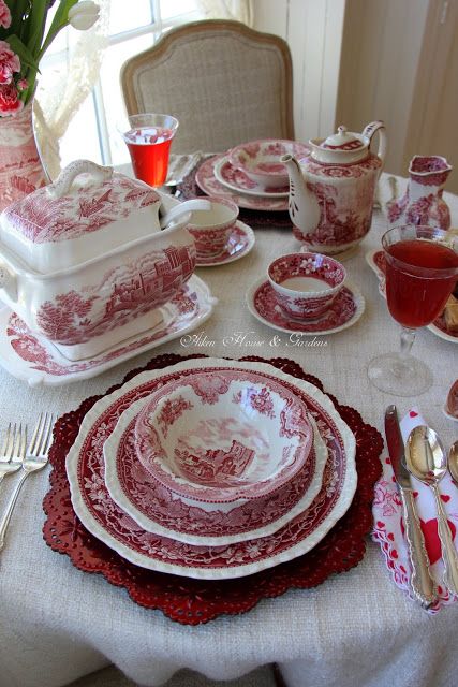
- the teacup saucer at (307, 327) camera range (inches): 43.6
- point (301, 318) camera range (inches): 43.7
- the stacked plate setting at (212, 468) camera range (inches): 35.4
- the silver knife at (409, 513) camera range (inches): 33.6
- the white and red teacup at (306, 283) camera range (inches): 45.4
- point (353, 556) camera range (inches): 32.6
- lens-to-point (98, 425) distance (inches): 37.1
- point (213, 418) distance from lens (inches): 36.9
